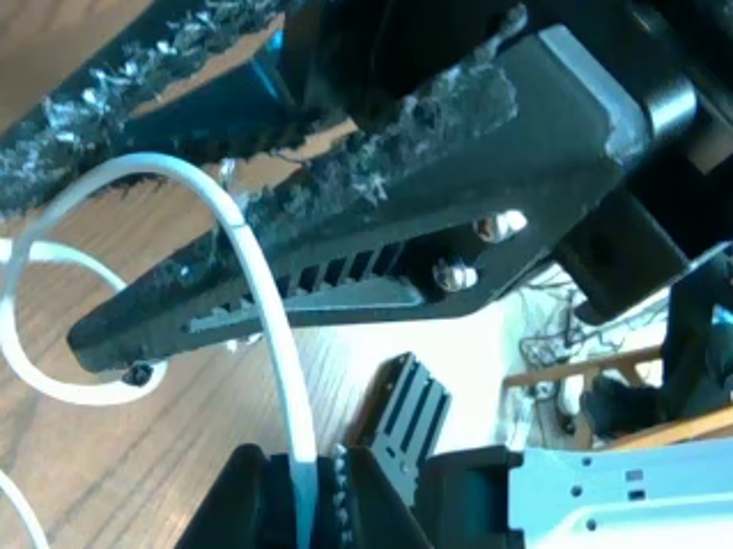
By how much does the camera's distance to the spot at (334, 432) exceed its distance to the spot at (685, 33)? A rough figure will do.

479 mm.

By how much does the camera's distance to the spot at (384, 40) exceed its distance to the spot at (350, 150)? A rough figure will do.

36 mm.

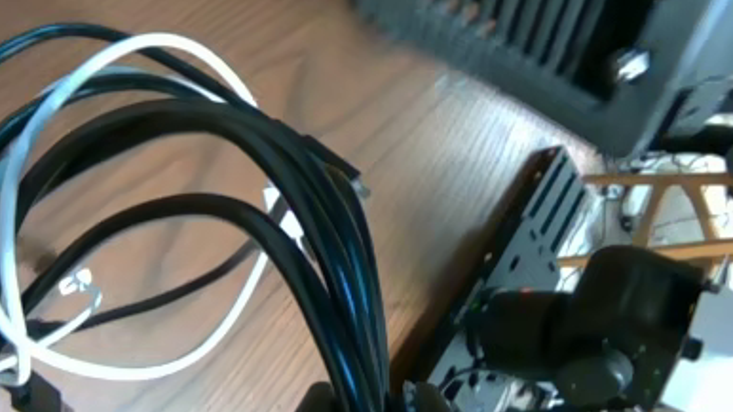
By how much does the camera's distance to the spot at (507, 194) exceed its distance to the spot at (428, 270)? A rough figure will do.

76 mm.

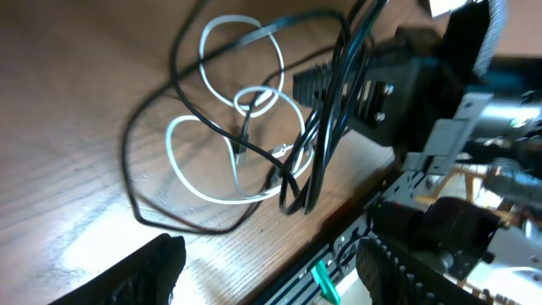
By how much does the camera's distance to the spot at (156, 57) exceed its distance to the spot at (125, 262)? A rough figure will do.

177 mm.

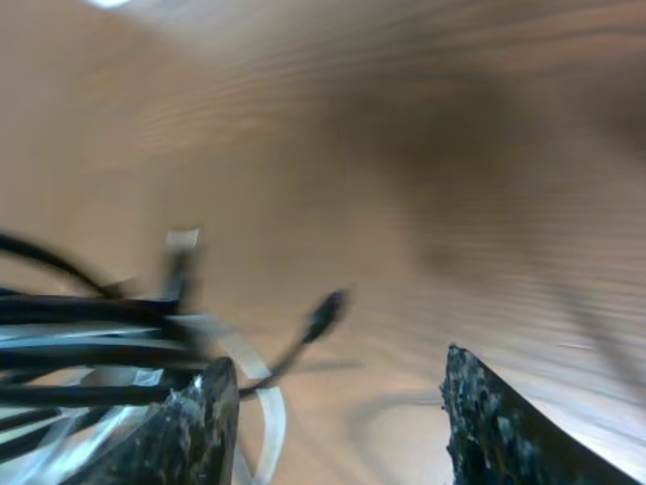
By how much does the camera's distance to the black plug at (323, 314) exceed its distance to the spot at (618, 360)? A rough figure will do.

127 mm.

